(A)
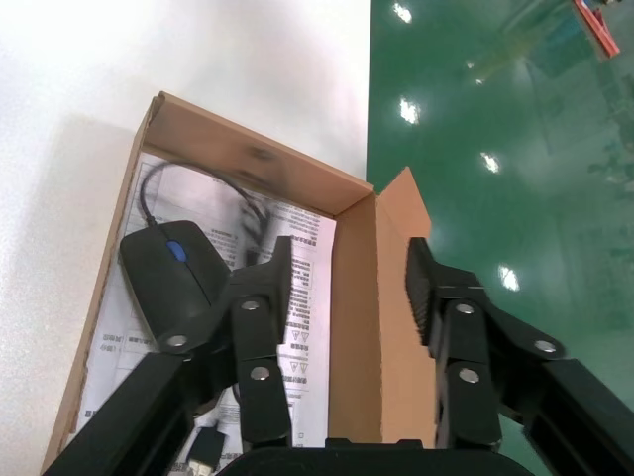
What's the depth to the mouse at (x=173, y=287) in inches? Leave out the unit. 9.8
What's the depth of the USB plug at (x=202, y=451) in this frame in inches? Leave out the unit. 9.8
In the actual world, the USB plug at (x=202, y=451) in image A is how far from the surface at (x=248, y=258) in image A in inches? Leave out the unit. 4.9
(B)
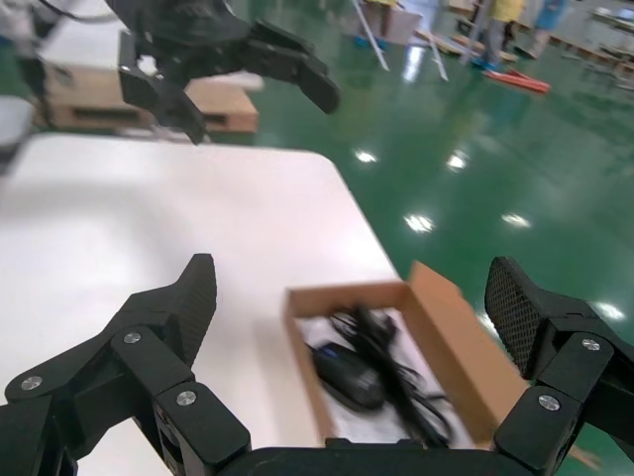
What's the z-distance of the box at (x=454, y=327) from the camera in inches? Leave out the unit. 21.1
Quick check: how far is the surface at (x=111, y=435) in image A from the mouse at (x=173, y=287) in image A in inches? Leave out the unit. 6.7
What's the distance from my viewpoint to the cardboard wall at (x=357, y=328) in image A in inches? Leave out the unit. 11.9
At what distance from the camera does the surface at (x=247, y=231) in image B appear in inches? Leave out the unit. 27.4
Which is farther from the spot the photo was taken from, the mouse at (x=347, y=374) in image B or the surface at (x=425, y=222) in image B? surface at (x=425, y=222) in image B
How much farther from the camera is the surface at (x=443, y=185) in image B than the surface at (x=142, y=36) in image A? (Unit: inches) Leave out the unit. 87.6
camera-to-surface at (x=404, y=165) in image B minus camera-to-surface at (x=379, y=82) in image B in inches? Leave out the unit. -43.6
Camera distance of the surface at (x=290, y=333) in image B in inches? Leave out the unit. 21.1
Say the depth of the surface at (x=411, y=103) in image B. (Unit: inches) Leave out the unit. 138.0
